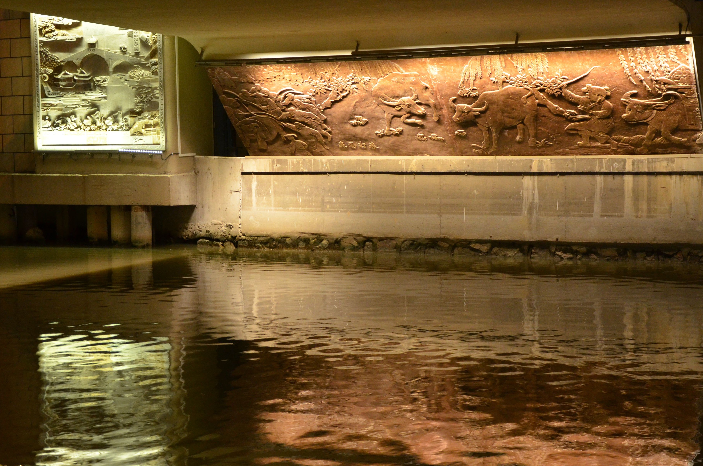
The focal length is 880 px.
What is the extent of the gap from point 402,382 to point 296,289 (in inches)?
208

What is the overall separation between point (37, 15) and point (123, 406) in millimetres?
13559

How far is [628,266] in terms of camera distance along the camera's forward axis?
13.8 meters

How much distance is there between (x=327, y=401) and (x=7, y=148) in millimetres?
15212

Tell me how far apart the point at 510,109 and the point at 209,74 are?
5946 millimetres

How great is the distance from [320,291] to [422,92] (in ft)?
19.0

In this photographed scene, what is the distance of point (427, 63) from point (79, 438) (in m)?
11.3

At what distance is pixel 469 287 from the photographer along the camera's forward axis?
11.7m

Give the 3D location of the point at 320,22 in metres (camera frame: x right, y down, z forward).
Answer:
(-0.50, -3.34, 13.95)

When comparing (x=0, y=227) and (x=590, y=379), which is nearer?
(x=590, y=379)

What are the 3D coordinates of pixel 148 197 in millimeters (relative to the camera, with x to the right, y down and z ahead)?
(-3979, -704, 17493)

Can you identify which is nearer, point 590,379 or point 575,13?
point 590,379

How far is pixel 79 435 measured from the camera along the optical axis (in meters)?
5.51

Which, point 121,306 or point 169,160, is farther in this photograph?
point 169,160

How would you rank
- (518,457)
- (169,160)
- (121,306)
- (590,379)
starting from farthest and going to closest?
(169,160) → (121,306) → (590,379) → (518,457)

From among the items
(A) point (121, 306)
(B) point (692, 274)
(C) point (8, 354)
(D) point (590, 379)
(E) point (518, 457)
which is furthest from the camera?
(B) point (692, 274)

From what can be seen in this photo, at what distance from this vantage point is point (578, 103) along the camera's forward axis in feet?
48.9

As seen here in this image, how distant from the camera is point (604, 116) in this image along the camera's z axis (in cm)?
1484

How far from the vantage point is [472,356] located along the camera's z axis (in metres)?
7.56

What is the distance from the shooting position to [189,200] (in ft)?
59.1

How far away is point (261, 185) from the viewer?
17.8m

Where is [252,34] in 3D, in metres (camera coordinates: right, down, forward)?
(-1.75, -3.52, 15.68)

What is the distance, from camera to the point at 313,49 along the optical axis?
1627 centimetres
